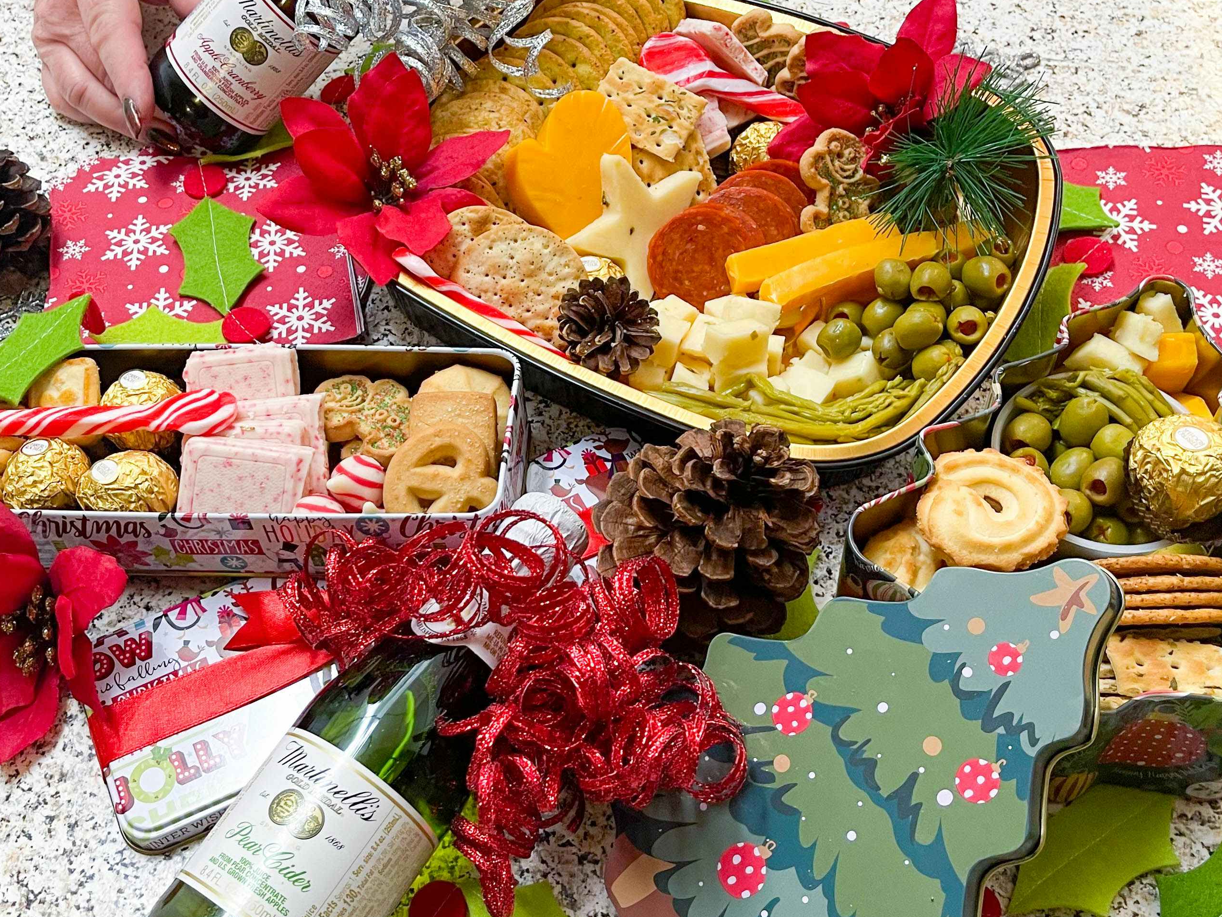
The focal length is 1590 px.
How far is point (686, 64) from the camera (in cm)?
66.0
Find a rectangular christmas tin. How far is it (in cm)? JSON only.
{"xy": [228, 532], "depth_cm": 54.5}
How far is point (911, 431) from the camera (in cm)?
54.1
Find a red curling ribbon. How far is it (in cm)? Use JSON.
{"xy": [538, 688], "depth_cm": 48.0}
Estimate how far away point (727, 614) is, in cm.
51.8
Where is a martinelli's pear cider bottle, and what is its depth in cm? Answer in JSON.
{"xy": [333, 828], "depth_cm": 45.5}
